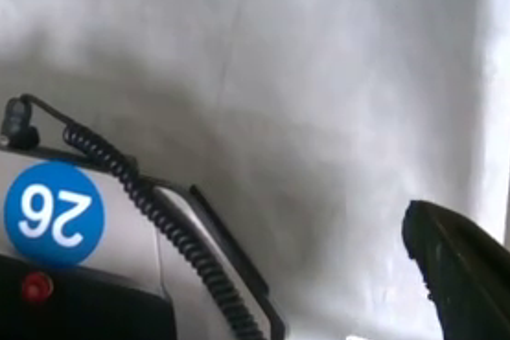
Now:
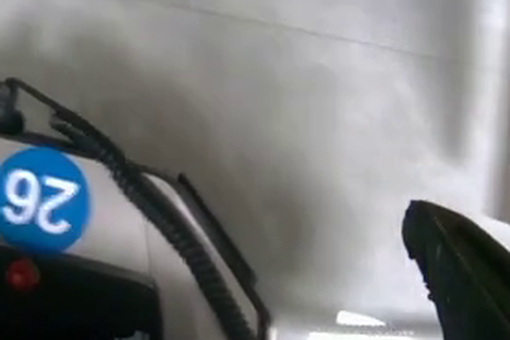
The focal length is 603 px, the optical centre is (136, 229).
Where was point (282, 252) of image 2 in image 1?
[296, 270]
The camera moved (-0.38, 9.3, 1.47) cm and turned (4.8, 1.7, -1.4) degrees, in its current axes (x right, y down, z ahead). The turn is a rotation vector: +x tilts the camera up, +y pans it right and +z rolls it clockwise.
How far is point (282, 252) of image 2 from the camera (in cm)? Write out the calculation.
Match in image 1: (296, 270)
Lens distortion: small
Corrected for the turn = (296, 270) rotated by (-4.8, -1.7, 1.4) degrees = (277, 324)
Parallax in y = 324 - 252 = 72 px
Pixels from centre = 324 - 229 = 95 px
Depth = (focal length × move down - pixels from centre × move ahead) / parallax = (603 × 9.3 - 95 × 1.47) / 72 = (5607.9 - 139.65) / 72 = 5468.25 / 72 = 75.9 cm
